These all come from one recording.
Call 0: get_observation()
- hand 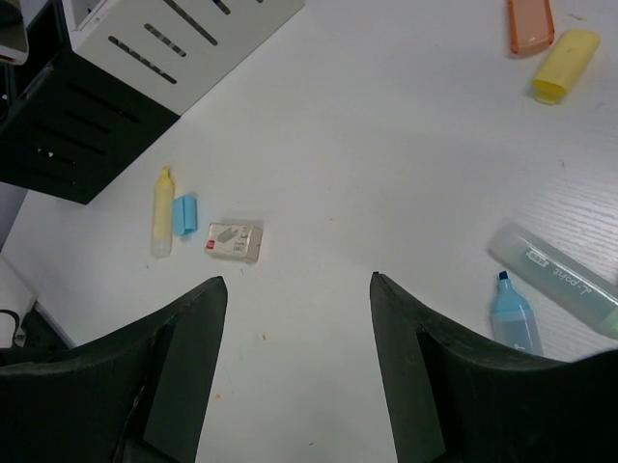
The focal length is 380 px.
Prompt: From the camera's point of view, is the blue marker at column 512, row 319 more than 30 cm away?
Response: no

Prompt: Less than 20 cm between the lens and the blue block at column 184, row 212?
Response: no

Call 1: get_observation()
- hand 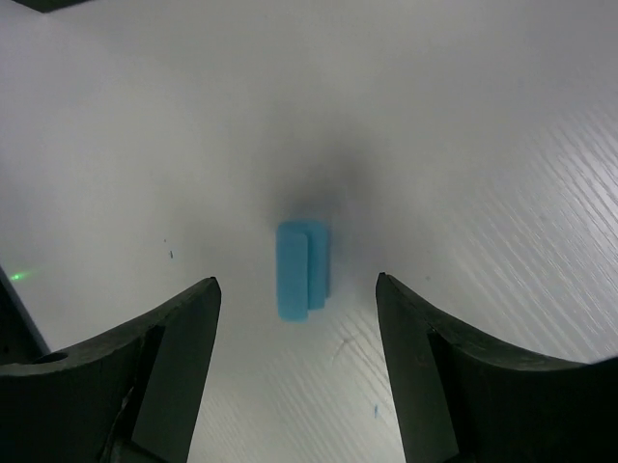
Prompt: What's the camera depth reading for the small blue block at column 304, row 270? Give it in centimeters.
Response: 16.7 cm

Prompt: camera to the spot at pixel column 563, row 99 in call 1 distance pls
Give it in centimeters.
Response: 13.8 cm

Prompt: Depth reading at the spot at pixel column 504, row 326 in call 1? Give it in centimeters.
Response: 15.5 cm

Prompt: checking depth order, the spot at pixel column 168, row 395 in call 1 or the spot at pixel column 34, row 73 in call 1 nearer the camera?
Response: the spot at pixel column 168, row 395 in call 1

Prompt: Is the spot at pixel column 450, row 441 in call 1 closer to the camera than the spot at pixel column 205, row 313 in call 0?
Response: yes

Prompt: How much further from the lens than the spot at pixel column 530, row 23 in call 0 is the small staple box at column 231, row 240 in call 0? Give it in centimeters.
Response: 8.3 cm

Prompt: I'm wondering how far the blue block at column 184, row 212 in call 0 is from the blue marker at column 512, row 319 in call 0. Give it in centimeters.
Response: 30.6 cm

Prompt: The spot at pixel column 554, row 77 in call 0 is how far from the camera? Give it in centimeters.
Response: 24.4 cm

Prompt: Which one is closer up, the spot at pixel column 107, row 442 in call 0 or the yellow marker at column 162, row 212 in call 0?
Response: the spot at pixel column 107, row 442 in call 0

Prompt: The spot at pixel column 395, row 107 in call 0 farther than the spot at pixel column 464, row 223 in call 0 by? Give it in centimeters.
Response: 4.6 cm

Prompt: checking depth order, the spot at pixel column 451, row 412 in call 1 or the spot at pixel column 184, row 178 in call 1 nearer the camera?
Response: the spot at pixel column 451, row 412 in call 1

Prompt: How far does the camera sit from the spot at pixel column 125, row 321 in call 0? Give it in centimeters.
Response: 41.8 cm

